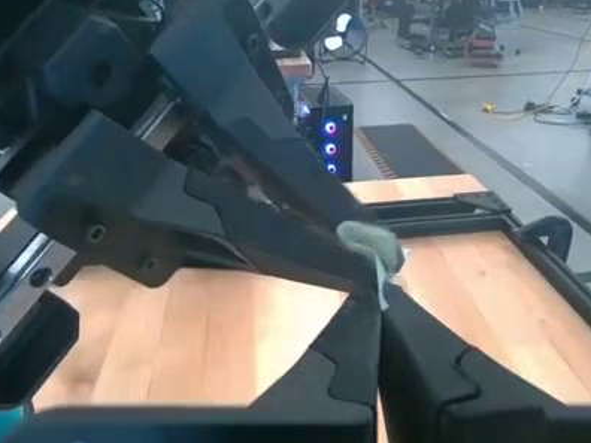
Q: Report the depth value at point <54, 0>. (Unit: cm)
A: Around 12.4 centimetres
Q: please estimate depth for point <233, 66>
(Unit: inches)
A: Around 4.8 inches
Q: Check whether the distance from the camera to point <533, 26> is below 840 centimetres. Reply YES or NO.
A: YES
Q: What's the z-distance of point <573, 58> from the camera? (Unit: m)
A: Around 4.216 metres
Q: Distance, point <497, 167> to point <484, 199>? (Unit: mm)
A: Around 2467 millimetres
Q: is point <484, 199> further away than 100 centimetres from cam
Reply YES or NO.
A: NO
